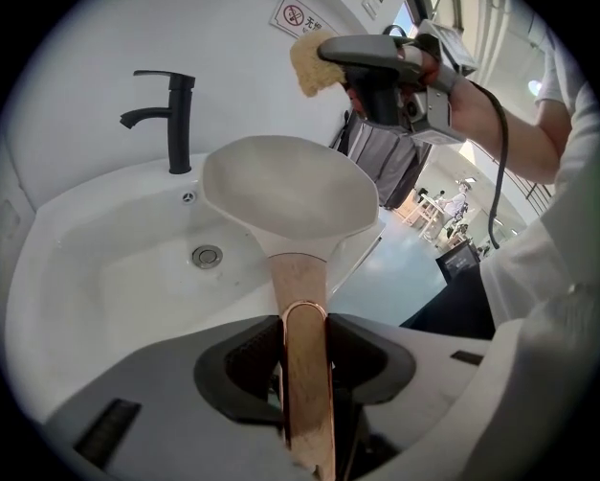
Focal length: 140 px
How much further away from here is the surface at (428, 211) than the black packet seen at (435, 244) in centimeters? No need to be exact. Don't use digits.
black packet not found
Compare the depth of the surface at (233, 167) and the pan seen at (289, 193); which is closer to the camera?
the surface at (233, 167)
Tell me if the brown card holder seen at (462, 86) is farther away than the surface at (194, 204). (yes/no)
brown card holder not visible
